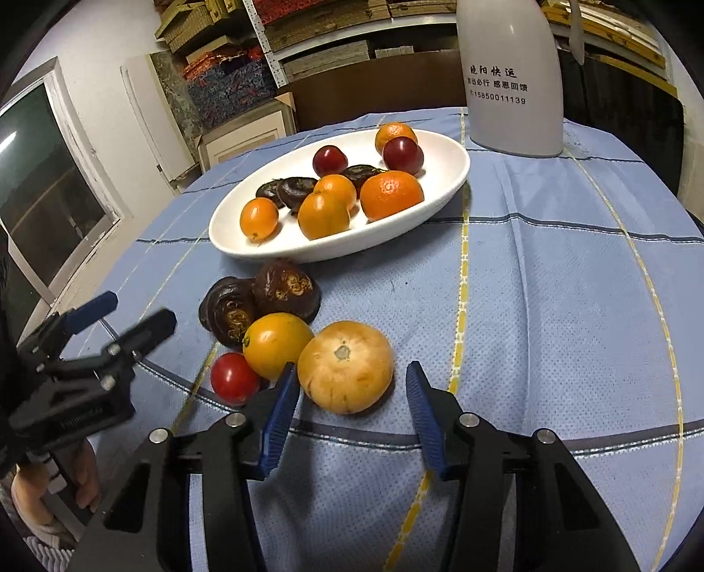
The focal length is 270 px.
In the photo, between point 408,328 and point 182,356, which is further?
point 182,356

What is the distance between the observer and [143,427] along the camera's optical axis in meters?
0.142

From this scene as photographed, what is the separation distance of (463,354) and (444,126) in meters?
0.389

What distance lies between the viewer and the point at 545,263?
0.477 feet

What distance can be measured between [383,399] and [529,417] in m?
0.071

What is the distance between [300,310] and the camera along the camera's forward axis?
154 mm

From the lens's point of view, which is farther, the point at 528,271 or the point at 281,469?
the point at 528,271

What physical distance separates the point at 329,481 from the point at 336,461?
0.010 metres

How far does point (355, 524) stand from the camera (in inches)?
3.37

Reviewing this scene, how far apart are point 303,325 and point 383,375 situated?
5.0 cm

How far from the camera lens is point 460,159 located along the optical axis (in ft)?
0.661

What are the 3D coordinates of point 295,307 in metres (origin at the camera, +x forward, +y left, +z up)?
(0.152, 0.033, -0.004)

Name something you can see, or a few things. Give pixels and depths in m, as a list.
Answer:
- tan fruit [346, 368]: 0.105 m
- white plate [440, 198]: 0.156 m

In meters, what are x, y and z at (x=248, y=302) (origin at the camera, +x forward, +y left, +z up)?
(0.152, 0.062, -0.002)

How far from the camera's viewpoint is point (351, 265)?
191 millimetres

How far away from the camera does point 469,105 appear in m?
0.266

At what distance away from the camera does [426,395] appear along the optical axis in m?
0.087

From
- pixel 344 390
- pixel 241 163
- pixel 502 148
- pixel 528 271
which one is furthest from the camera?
pixel 241 163
